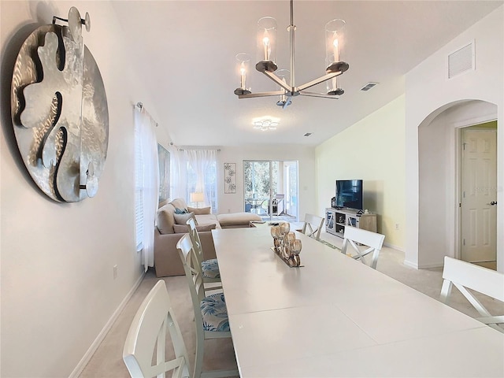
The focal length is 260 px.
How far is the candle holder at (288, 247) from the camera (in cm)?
165.9
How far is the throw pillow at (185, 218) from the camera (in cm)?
390.2
